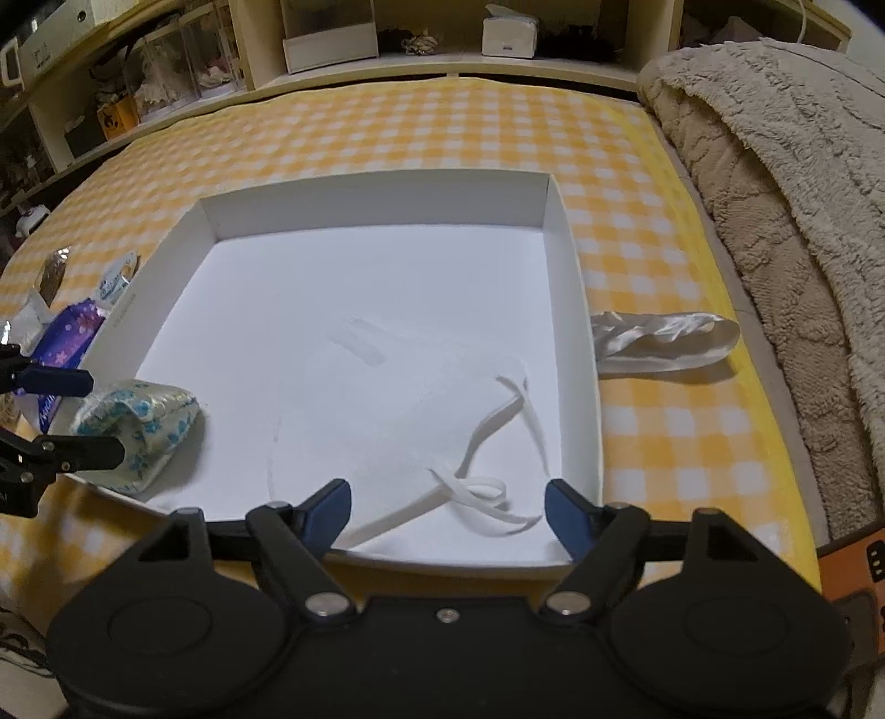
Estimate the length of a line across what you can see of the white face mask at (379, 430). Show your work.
Actual size ≈ 13.1 cm
Edge pixels: (294, 440), (534, 413)
Size in pixels = √((534 − 294)² + (440 − 413)²) = 242 px
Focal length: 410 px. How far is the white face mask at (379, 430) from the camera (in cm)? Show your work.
Depth = focal length × actual size / size in pixels = 410 × 13.1 / 242 = 22.2 cm
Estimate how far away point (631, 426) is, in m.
0.218
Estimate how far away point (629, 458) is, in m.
0.207
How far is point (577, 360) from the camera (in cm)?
19.6
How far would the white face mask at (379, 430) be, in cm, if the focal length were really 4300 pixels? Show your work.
Depth = focal length × actual size / size in pixels = 4300 × 13.1 / 242 = 232.8 cm
